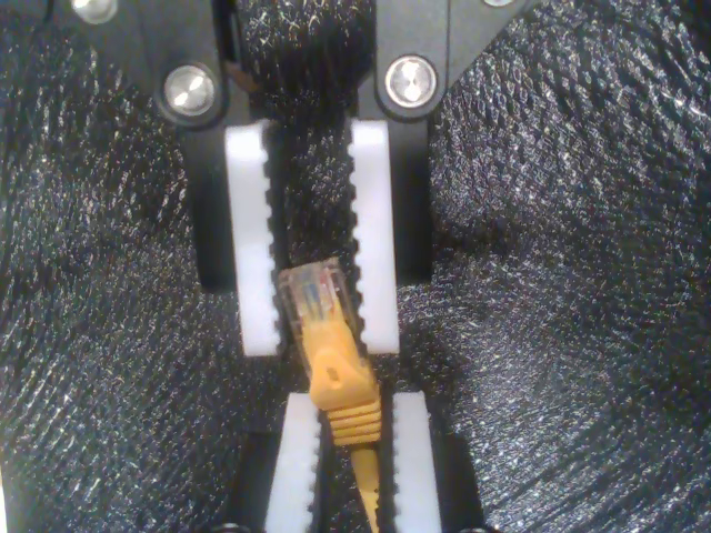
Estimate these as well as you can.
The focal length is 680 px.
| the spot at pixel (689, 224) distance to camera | 15.3in |
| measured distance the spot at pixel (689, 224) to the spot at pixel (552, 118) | 3.9in |
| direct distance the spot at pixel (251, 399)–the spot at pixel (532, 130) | 8.9in |
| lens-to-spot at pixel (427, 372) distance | 15.3in |
